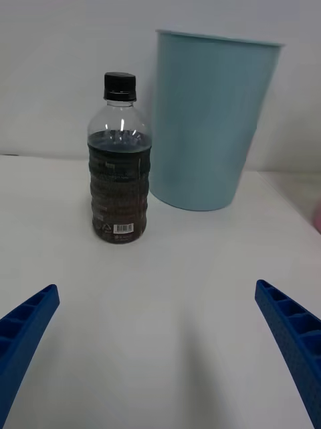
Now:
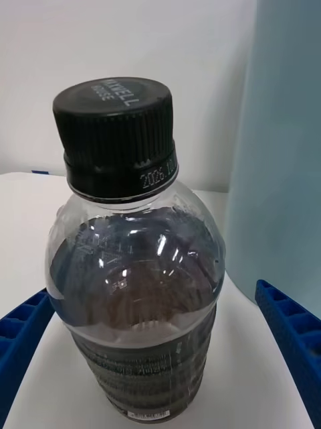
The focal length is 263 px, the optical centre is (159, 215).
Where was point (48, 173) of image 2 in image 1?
[19, 155]
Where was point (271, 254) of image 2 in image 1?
[174, 166]
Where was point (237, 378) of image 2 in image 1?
[164, 228]
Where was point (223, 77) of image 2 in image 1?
[144, 91]
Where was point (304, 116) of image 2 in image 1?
[177, 96]
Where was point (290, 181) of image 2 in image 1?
[177, 125]
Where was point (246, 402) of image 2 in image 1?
[169, 233]
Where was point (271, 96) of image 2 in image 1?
[165, 90]
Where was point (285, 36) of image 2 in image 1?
[168, 68]
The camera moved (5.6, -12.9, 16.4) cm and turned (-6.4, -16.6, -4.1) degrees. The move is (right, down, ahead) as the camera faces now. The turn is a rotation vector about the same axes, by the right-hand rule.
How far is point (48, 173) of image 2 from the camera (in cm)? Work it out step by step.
In image 1: (19, 155)
Lens distortion: small
With the camera's turn undone = (19, 155) rotated by (6.4, 16.6, 4.1) degrees = (108, 124)
Disparity in x = 108 − 48 = 60 px
Pixels from centre = 108 − 159 = -51 px
Depth = (focal length × move right − pixels from centre × move ahead) / disparity = (263 × 5.6 − (-51) × 16.4) / 60 = (1472.8 − (-836.4)) / 60 = 2309.2 / 60 = 38.5 cm
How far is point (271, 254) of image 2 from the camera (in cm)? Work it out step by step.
In image 1: (174, 166)
Lens distortion: small
With the camera's turn undone = (174, 166) rotated by (6.4, 16.6, 4.1) degrees = (261, 135)
Disparity in y = 135 − 254 = -119 px
Pixels from centre = 135 − 215 = -80 px
Depth = (focal length × move down − pixels from centre × move ahead) / disparity = (263 × (-12.9) − (-80) × 16.4) / (-119) = (-3392.7 − (-1312)) / (-119) = -2080.7 / (-119) = 17.5 cm
